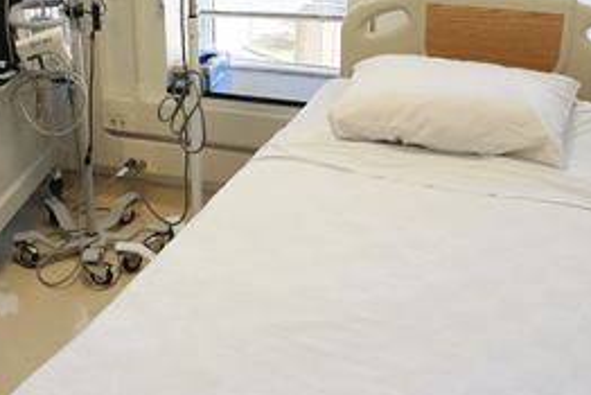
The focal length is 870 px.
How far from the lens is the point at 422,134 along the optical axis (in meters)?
2.48

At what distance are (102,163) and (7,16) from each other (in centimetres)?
118

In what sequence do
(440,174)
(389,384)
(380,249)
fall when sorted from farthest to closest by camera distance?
1. (440,174)
2. (380,249)
3. (389,384)

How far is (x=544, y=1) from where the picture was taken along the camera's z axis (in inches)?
109

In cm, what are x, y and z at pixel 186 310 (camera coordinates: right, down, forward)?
(-22, 23, 174)

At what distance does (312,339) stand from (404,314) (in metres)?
0.21

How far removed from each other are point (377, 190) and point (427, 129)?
11.4 inches

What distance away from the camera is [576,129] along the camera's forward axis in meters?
2.65

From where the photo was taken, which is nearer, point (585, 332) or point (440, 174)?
point (585, 332)

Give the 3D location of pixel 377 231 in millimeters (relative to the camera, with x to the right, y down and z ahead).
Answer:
(188, 80, 2081)

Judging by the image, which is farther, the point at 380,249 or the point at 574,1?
the point at 574,1

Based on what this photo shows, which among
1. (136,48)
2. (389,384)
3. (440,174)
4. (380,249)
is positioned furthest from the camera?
(136,48)

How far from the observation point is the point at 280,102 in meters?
3.48

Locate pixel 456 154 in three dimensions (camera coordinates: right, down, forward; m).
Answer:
(0.44, -0.12, 2.50)

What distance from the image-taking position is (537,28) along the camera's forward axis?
2779mm

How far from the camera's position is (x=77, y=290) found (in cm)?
303

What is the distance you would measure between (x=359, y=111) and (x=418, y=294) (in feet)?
2.75

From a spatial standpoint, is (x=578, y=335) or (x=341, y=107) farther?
(x=341, y=107)

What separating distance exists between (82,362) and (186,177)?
186 centimetres

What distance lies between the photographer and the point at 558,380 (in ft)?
5.18

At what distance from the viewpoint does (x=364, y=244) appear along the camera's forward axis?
2.02 m

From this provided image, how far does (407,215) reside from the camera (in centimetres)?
216

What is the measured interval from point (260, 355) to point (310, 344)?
4.0 inches
